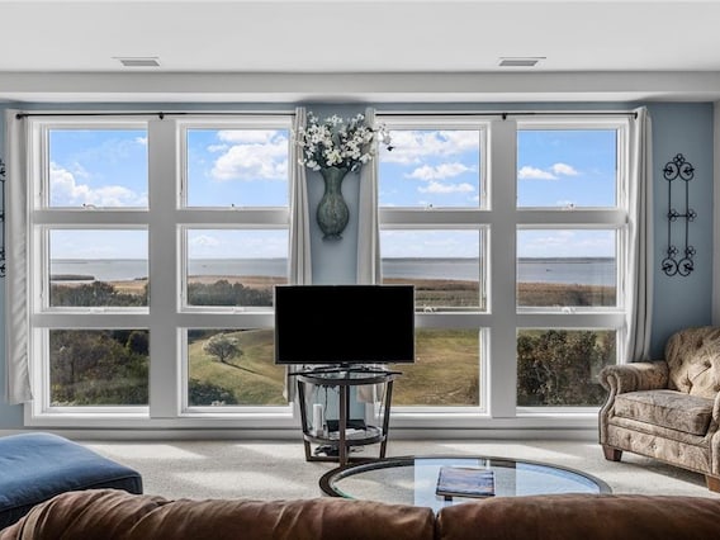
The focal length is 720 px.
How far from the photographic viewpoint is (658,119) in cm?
541

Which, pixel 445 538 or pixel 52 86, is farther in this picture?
pixel 52 86

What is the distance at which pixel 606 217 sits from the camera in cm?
545

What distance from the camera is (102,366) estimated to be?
5.43m

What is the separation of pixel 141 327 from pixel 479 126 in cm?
295

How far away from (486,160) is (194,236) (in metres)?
2.28

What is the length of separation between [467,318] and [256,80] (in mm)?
2298

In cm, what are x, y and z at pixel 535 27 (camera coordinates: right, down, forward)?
(97, -134, 402)

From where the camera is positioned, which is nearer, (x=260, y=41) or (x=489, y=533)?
(x=489, y=533)

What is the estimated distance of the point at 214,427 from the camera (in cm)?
530

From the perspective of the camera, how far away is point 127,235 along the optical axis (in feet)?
17.8

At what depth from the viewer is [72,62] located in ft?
15.5

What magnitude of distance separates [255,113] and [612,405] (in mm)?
3210

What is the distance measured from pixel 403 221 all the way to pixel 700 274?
87.8 inches

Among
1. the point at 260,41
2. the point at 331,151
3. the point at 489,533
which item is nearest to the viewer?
the point at 489,533

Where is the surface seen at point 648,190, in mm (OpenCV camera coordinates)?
(2080, -572, 5272)

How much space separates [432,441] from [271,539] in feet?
13.6

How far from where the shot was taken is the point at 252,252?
5.44 m

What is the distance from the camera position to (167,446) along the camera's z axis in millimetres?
5103

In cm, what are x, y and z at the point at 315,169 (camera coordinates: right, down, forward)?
(-33, -73, 522)

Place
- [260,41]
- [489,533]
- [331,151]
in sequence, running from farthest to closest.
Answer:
1. [331,151]
2. [260,41]
3. [489,533]

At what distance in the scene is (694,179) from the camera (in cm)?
541
